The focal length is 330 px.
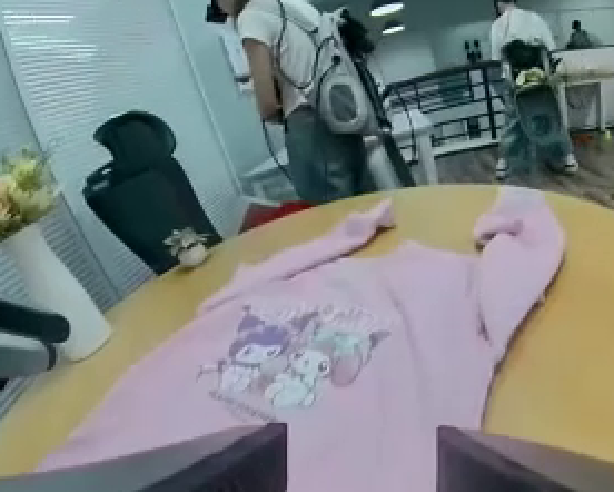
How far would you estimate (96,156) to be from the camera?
46.54 inches

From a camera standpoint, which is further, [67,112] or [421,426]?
[67,112]

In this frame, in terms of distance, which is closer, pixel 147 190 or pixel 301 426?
pixel 301 426

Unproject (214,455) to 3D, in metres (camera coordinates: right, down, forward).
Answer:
(-0.027, 0.057, 0.083)

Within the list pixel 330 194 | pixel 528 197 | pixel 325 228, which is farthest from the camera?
pixel 330 194

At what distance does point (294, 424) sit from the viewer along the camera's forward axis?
25.3 cm

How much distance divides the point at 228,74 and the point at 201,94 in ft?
1.499

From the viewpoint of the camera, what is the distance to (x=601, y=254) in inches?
11.27

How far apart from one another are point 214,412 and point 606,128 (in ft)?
14.656

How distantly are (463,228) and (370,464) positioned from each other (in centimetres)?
37.1

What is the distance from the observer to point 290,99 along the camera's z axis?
1114 mm

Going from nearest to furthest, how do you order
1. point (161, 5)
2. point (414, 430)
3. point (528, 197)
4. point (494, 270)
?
point (414, 430) → point (494, 270) → point (528, 197) → point (161, 5)

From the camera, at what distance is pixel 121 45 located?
133.9cm

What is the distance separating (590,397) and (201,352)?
0.387m

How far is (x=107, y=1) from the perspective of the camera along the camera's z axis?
126.0cm

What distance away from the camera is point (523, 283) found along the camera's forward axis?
27.2cm

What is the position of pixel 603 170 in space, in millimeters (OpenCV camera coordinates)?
(2342, -649, 2038)

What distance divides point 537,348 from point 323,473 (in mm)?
194

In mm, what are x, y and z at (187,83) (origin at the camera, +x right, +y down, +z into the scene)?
(-684, -909, 1789)

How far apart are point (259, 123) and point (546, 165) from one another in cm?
246.4

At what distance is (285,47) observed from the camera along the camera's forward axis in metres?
1.041

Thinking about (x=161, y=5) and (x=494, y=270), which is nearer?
(x=494, y=270)

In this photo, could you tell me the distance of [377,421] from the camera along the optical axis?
0.221 meters
